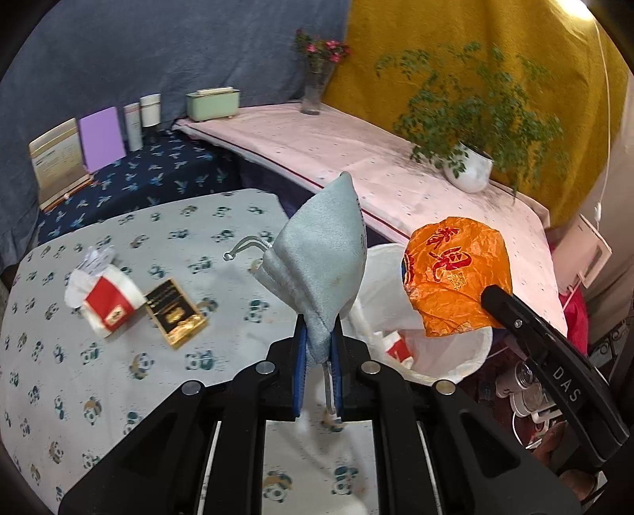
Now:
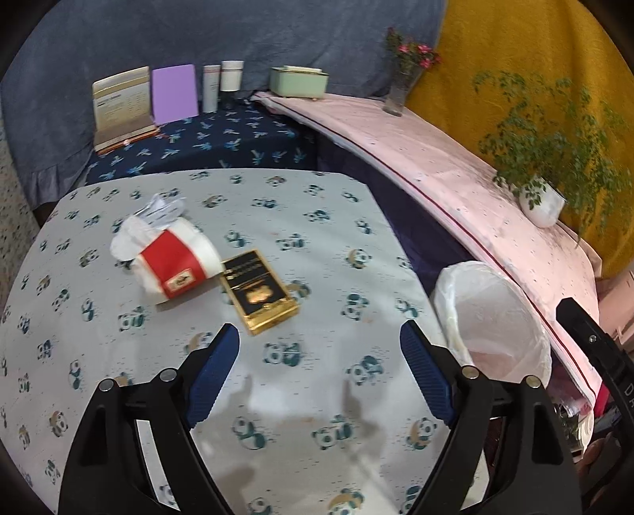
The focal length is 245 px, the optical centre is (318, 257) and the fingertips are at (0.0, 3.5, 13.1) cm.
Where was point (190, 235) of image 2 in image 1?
[117, 278]
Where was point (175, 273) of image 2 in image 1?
[110, 311]
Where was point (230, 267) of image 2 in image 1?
[152, 297]
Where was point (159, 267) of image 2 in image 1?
[100, 308]
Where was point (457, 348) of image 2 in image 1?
[364, 333]
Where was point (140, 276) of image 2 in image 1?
[88, 318]
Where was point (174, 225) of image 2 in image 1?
[106, 271]
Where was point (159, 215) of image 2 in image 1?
[96, 264]
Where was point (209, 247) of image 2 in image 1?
[132, 284]
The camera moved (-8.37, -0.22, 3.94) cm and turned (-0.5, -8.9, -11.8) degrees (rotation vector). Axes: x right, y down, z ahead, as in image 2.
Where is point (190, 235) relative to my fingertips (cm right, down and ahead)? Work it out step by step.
Match in image 1: (117, 278)
Lens distortion: too large to triangulate
Estimated depth ≈ 23.3 cm
Right of the camera ≈ -13.6 cm
Down from the camera ≈ -2.3 cm
Offset = (right, down, depth) - fingertips = (-13.6, -2.3, 23.3) - (0.0, 3.5, 13.1) = (-13.6, -5.8, 10.2) cm
Would closing now pinch that exact spot? no
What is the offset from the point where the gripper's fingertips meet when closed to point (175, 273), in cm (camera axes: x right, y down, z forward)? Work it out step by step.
Match in image 1: (110, 311)
Lens distortion: too large to triangulate
Estimated depth ≈ 20.5 cm
Right of the camera ≈ -13.7 cm
Down from the camera ≈ 1.6 cm
Offset = (right, down, depth) - fingertips = (-13.7, 1.6, 20.5) - (0.0, 3.5, 13.1) = (-13.7, -1.9, 7.4) cm
Would closing now pinch that exact spot? no
